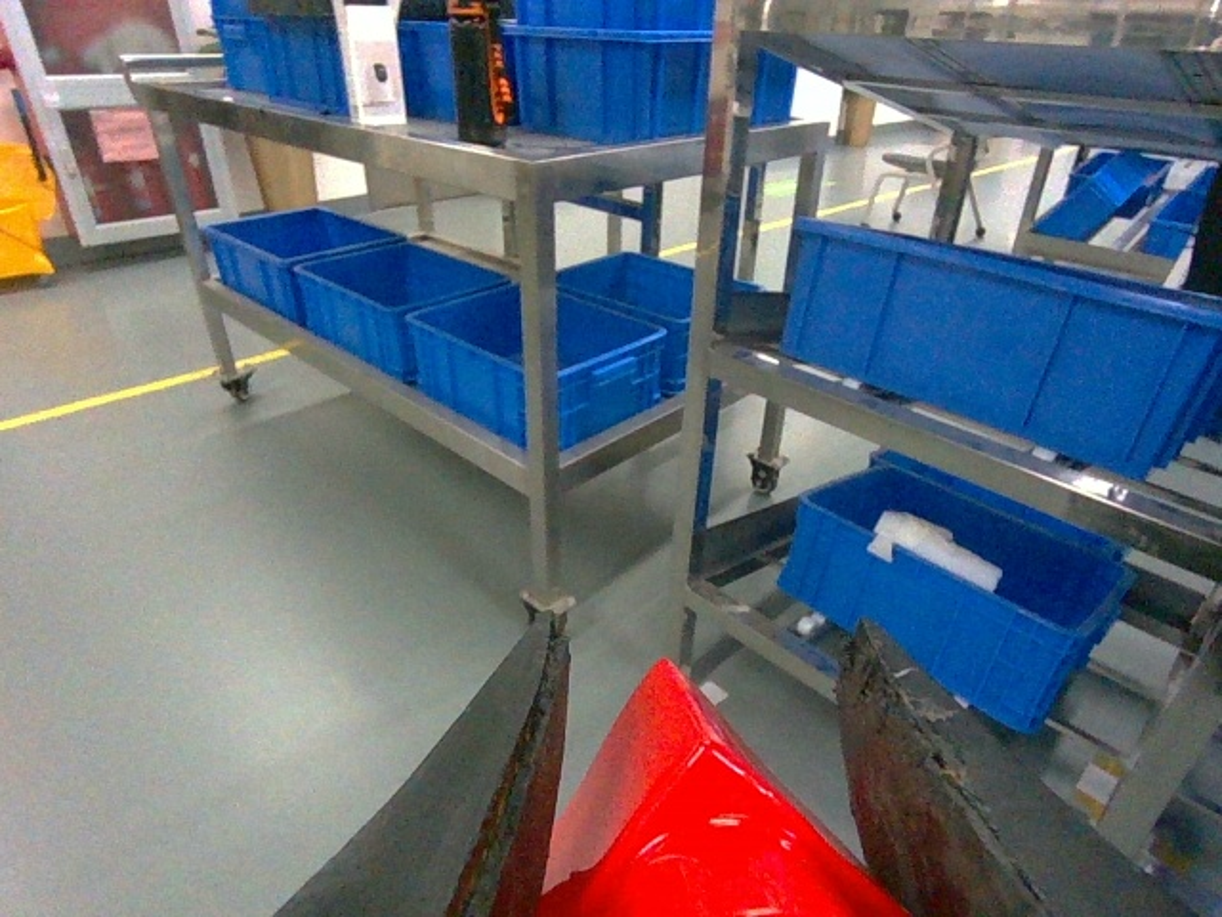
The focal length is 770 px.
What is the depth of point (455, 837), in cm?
6.5
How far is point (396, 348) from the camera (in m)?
1.57
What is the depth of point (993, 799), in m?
0.07
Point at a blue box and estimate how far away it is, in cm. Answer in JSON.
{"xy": [646, 287], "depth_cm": 189.1}
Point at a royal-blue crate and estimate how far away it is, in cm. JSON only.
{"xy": [1096, 367], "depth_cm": 76.5}
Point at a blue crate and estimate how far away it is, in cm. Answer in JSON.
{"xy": [1003, 648], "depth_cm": 100.6}
